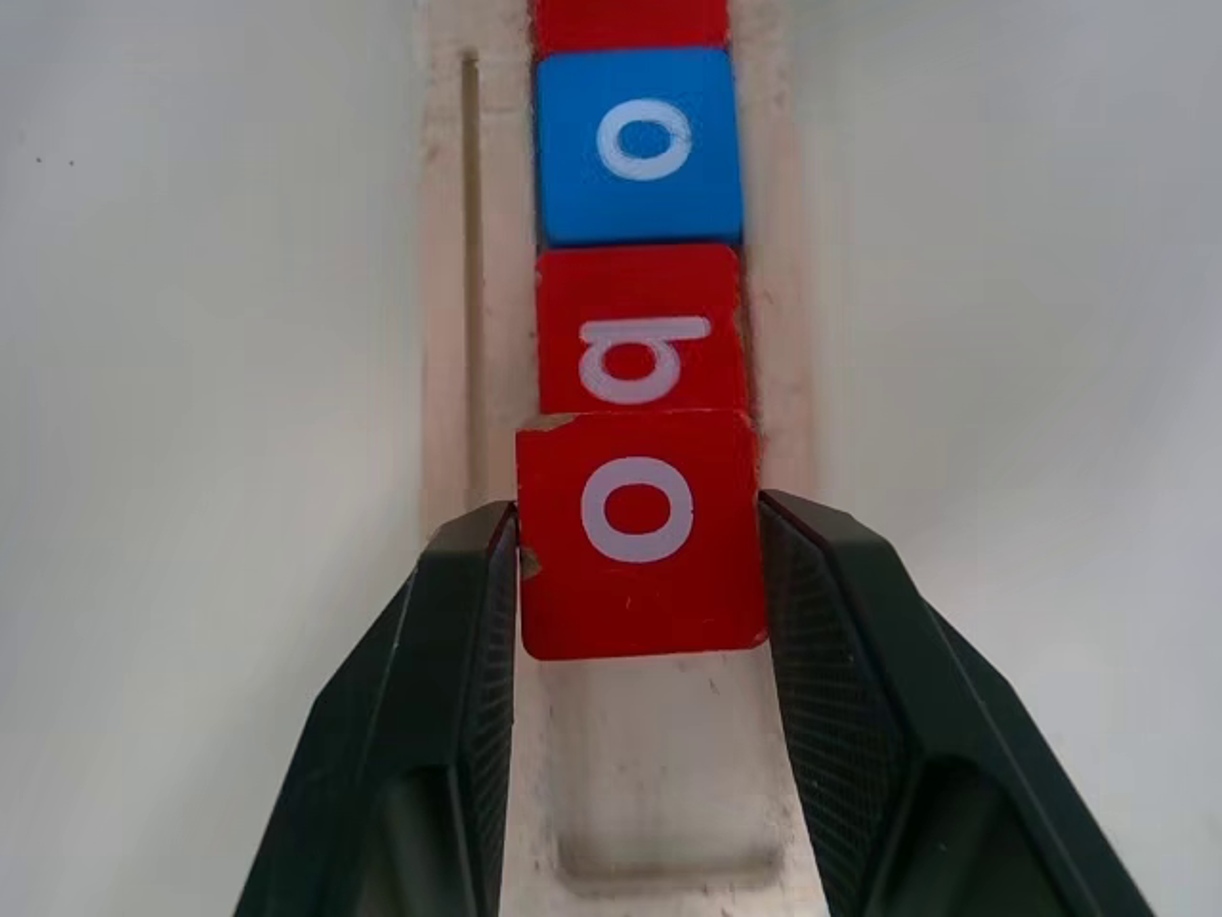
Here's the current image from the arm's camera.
<question>Teleop here, how wide is the lowest red block at (634, 501) so I can set the jaws in cm? Round it.</question>
<answer>around 3 cm</answer>
